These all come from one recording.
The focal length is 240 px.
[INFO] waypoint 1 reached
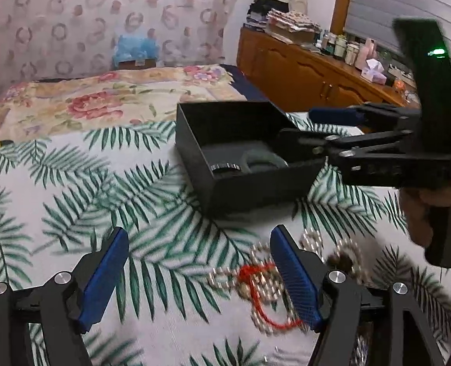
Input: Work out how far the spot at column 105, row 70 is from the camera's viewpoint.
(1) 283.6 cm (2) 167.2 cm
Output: (2)
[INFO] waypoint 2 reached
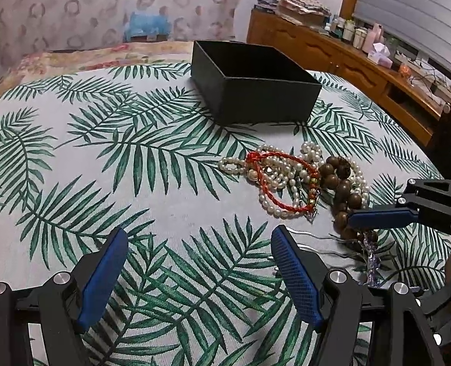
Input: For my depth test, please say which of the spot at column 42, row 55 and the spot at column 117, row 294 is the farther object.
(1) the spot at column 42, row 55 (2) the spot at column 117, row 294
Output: (1)
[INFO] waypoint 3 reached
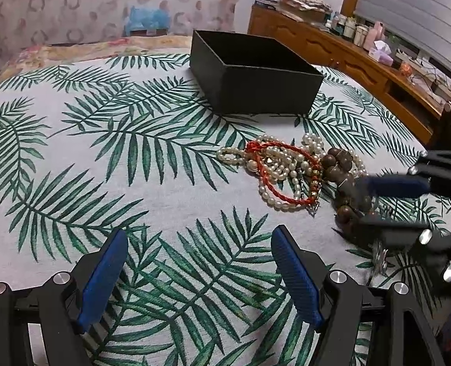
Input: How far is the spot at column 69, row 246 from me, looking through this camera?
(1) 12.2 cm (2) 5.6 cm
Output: (1)
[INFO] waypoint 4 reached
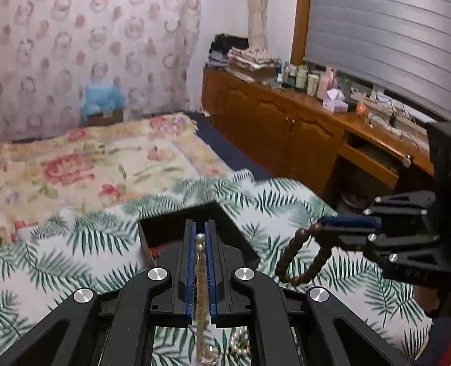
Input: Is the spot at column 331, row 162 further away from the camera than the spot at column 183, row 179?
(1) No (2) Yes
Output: (2)
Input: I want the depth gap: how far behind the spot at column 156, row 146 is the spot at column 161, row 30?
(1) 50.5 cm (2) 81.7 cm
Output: (1)
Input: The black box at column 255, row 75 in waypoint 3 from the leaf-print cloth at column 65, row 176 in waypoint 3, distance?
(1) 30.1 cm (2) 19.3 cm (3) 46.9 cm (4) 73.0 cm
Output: (2)
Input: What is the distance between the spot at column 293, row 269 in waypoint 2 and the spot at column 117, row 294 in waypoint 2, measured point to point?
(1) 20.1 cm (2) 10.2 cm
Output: (2)
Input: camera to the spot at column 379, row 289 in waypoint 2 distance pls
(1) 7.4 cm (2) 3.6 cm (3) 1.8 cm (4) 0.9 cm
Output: (1)
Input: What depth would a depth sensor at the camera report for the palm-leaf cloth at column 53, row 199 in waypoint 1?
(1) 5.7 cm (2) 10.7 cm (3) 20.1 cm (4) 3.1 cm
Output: (3)
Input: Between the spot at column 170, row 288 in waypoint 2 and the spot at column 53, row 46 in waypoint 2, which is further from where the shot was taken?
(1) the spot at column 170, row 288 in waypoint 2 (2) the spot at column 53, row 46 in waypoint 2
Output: (2)
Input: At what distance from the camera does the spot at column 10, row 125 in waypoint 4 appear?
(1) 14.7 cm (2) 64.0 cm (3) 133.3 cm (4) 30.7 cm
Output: (3)
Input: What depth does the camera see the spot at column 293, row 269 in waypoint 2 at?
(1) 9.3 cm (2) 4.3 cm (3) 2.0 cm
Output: (1)
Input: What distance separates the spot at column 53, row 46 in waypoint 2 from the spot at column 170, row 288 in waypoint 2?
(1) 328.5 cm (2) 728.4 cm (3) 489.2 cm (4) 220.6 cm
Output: (4)
